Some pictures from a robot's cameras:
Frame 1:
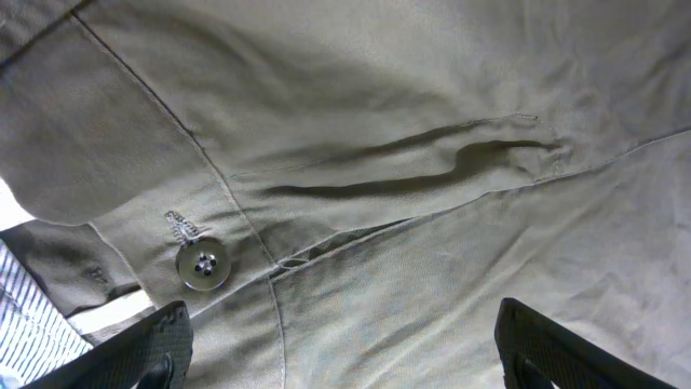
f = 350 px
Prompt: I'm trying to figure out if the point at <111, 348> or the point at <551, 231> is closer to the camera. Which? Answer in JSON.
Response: {"value": "point at <111, 348>"}

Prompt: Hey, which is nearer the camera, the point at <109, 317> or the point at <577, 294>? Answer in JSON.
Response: {"value": "point at <109, 317>"}

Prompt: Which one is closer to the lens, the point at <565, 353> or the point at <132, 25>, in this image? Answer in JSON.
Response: {"value": "point at <565, 353>"}

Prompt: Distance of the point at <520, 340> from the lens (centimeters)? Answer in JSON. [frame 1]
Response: {"value_cm": 8}

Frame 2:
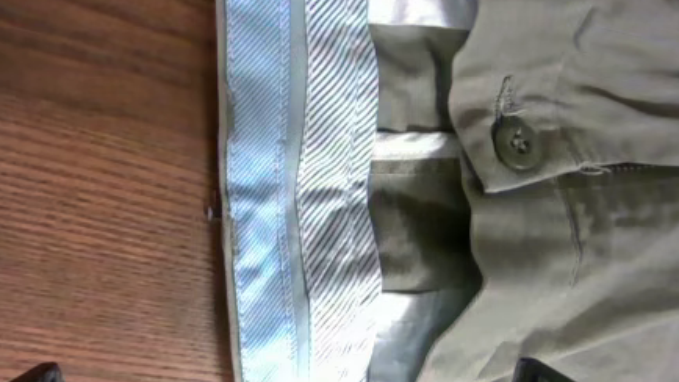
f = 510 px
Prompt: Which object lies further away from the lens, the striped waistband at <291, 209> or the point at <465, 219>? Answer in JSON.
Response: {"value": "point at <465, 219>"}

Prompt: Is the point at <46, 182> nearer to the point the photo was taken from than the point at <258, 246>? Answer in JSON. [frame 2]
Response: {"value": true}

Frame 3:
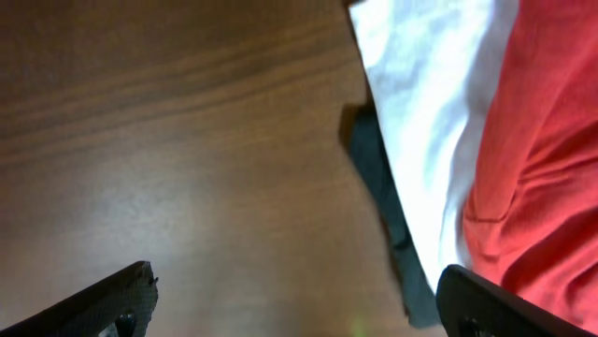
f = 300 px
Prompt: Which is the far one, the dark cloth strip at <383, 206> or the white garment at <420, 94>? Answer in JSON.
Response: {"value": "dark cloth strip"}

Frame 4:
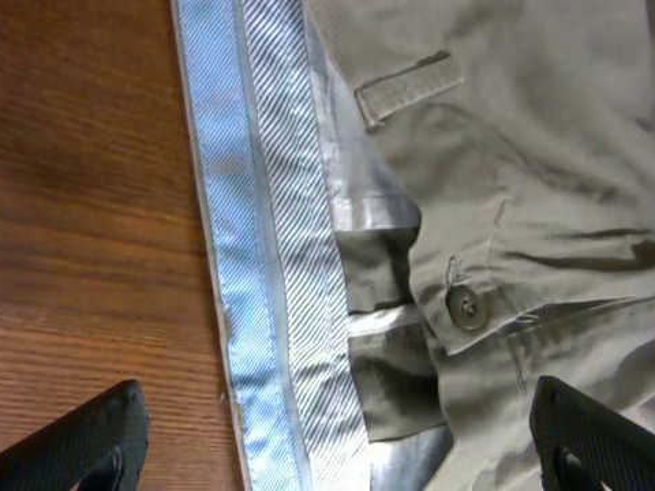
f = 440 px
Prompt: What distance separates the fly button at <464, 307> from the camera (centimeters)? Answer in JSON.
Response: {"value_cm": 16}

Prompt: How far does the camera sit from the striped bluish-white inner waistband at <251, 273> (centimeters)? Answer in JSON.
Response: {"value_cm": 14}

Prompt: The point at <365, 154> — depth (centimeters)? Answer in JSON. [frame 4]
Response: {"value_cm": 15}

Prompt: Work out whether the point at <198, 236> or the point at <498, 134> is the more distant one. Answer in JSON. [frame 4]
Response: {"value": "point at <498, 134>"}

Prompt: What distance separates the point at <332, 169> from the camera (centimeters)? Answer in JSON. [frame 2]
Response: {"value_cm": 14}

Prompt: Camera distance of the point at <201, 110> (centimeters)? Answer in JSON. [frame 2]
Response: {"value_cm": 12}

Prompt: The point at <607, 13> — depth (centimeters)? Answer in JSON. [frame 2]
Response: {"value_cm": 18}

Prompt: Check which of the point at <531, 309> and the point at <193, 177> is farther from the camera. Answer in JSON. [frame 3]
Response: {"value": "point at <193, 177>"}

